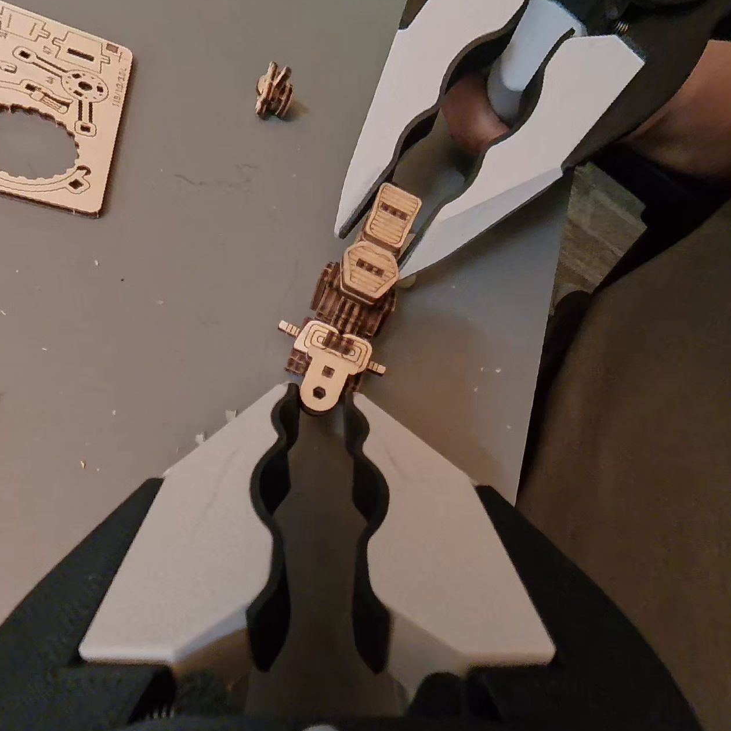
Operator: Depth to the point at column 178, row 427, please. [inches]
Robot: 5.8 inches
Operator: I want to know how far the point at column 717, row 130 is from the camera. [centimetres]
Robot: 30.2 centimetres
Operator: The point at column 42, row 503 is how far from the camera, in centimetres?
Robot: 12.0 centimetres
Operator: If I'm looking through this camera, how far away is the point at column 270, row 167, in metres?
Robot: 0.222 metres
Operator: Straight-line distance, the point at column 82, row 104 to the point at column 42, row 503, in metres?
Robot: 0.154 metres
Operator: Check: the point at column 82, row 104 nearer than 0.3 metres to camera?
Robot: yep
